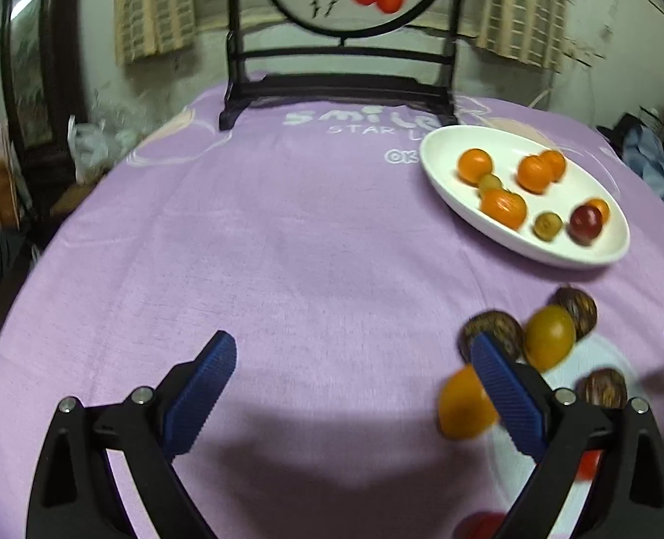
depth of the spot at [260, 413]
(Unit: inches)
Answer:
Approximately 5.6 in
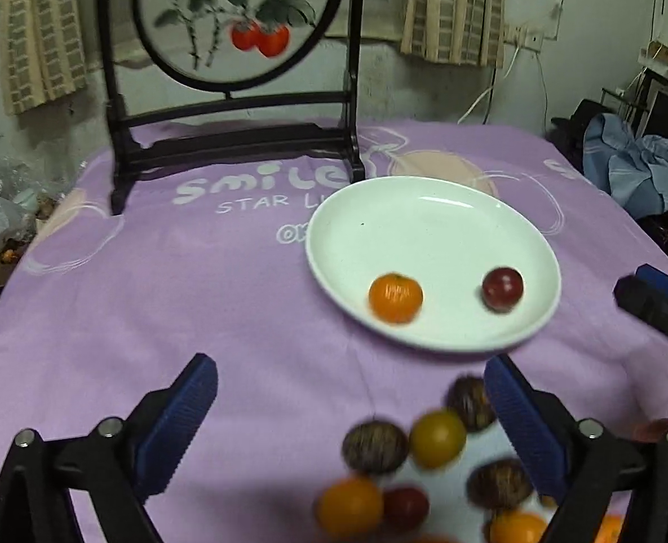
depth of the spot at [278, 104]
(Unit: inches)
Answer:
Approximately 16.4 in
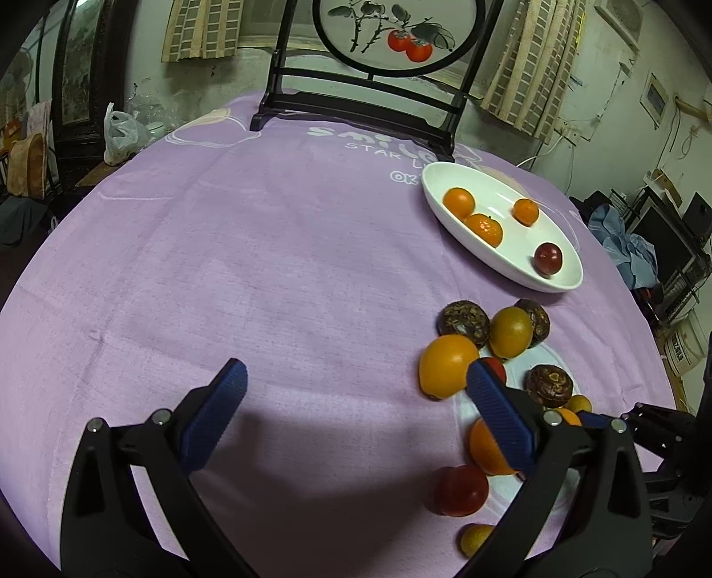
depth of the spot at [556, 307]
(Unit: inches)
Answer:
Approximately 9.8 in
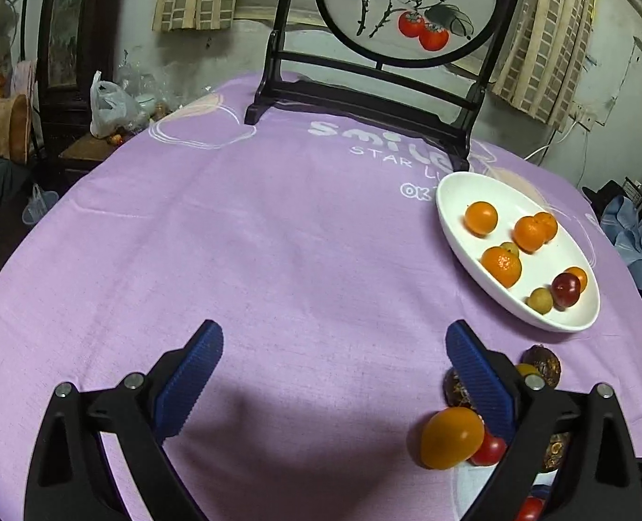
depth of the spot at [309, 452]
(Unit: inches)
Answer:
Approximately 5.1 in
